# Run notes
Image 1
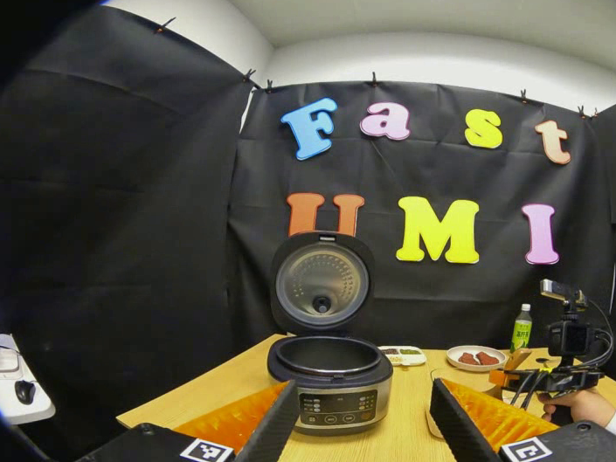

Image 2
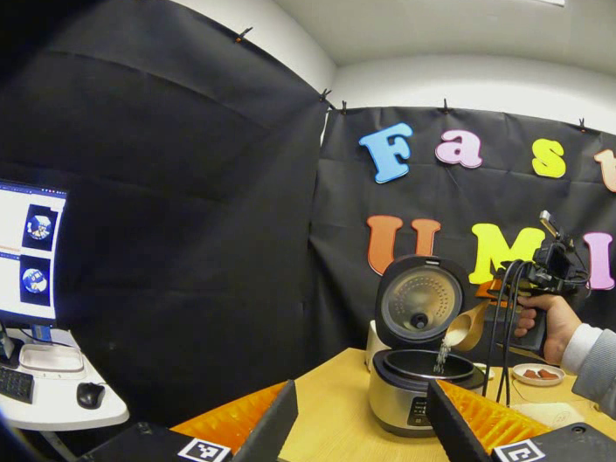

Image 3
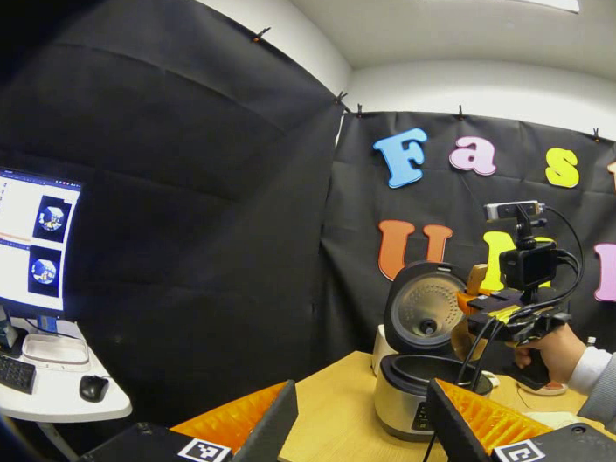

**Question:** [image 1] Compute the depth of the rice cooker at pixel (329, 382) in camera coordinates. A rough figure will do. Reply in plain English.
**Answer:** The distance between the lens and the rice cooker at pixel (329, 382) is 35 centimetres.

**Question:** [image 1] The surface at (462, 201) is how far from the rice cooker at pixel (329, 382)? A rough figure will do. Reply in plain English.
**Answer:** A straight line from the rice cooker at pixel (329, 382) to the surface at (462, 201) would be 92 centimetres long.

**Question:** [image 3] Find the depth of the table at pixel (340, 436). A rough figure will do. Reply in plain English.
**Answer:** The distance from the camera to the table at pixel (340, 436) comes out to 39 centimetres.

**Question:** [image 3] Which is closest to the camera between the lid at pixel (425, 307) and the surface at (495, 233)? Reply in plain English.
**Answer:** Of the lid at pixel (425, 307) and the surface at (495, 233), the camera is closer to the lid at pixel (425, 307).

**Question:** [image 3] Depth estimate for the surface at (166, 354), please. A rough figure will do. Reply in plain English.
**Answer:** The camera depth at the surface at (166, 354) is 73 centimetres.

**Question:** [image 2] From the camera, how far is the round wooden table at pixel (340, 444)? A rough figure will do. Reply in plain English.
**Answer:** As far as I can tell, the round wooden table at pixel (340, 444) is 35 centimetres from the camera.

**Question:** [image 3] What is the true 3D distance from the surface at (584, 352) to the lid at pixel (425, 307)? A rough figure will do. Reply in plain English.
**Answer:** A straight line from the surface at (584, 352) to the lid at pixel (425, 307) would be 45 centimetres long.

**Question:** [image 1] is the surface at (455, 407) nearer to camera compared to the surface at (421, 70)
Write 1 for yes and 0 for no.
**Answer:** 1

